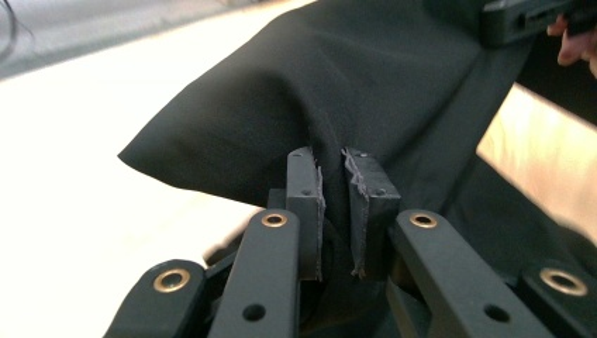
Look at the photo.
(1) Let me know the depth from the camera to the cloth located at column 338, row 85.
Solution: 14.0 centimeters
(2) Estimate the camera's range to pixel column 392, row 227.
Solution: 8.1 centimeters
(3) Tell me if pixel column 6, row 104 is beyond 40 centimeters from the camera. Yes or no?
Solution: no
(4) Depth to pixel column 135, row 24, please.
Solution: 145.2 centimeters
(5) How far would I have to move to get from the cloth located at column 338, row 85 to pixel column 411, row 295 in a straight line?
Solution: 9.8 centimeters
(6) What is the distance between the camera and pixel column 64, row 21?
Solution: 134.7 centimeters
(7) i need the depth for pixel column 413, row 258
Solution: 6.2 centimeters
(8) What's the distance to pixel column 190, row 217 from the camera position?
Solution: 22.5 centimeters
